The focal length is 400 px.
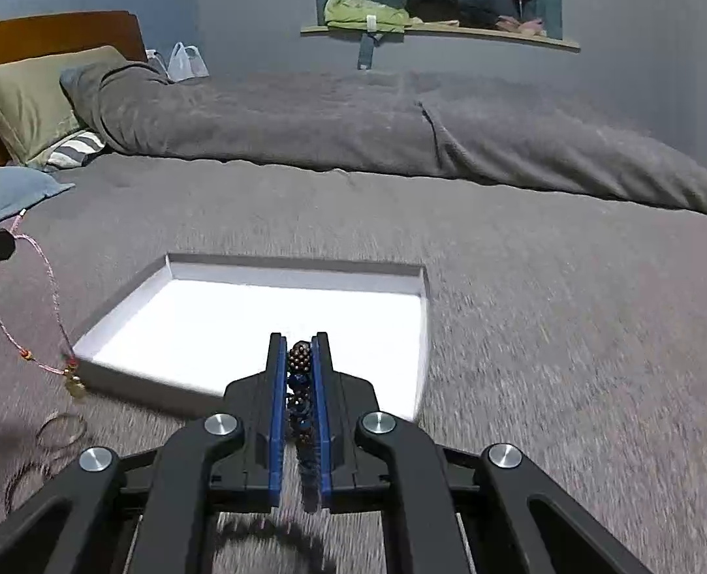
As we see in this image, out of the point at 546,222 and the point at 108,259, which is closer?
the point at 108,259

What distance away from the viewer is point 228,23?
2010 millimetres

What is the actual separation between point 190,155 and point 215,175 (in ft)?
0.599

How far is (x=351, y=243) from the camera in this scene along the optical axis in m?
0.509

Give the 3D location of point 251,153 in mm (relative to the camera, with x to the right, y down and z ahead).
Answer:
(-220, -291, 824)

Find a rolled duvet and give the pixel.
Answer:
[365,128]

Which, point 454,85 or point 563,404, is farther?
point 454,85

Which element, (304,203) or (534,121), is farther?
(534,121)

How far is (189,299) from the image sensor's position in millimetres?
407

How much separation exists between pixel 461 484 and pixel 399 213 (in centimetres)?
54.0

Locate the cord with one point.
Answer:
(28, 317)

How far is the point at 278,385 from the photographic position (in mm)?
95

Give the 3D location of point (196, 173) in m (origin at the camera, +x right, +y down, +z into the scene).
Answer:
(-0.328, -0.237, 0.775)

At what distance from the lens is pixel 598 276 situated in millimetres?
419

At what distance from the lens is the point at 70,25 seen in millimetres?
1054

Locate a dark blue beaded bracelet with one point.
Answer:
[299,390]

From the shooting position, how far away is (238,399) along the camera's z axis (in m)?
0.089

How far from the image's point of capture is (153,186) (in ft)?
2.389

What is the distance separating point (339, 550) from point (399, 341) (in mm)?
191

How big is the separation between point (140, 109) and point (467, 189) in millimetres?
919
